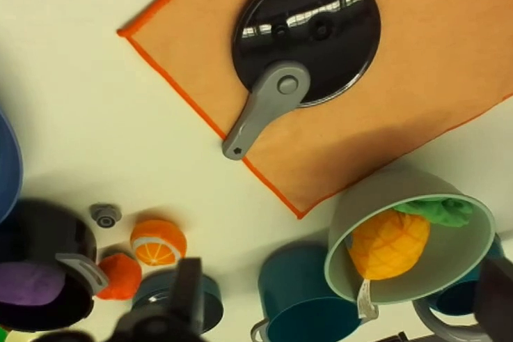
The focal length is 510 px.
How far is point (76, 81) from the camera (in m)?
0.42
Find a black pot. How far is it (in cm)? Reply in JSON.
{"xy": [42, 244], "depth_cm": 46.8}
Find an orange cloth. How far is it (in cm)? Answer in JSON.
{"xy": [456, 61], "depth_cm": 45.1}
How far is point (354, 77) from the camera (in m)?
0.44
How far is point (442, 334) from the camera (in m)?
0.58
